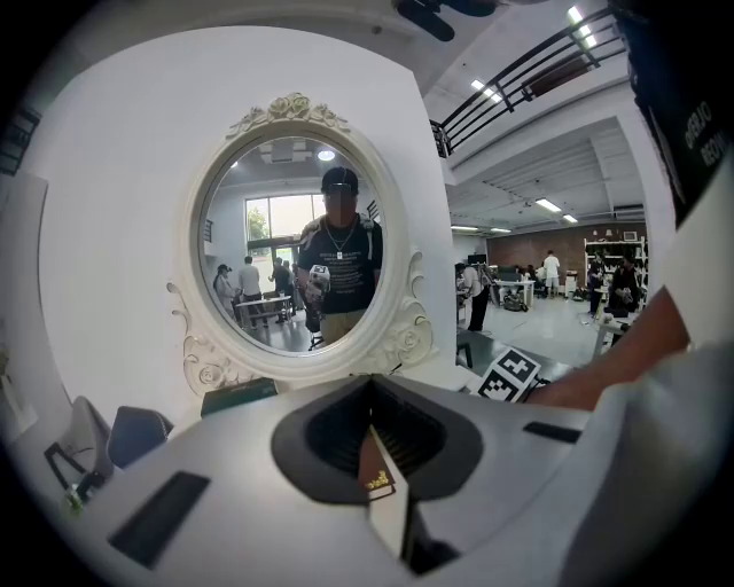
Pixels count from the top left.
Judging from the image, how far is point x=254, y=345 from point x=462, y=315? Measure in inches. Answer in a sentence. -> The straight-line distance between point x=254, y=345 and point x=462, y=315 is 149.9 in.
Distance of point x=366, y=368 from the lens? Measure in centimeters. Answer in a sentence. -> The distance between the lens and point x=366, y=368 is 42.9 cm.
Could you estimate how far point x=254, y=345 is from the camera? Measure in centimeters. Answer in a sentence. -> Along the camera's viewing axis, point x=254, y=345 is 35.5 cm out.
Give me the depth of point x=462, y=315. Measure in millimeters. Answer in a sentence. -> The depth of point x=462, y=315 is 3390 mm.
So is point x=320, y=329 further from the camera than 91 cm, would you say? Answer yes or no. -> no
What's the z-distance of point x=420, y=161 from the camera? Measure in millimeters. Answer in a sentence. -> Point x=420, y=161 is at a depth of 443 mm.
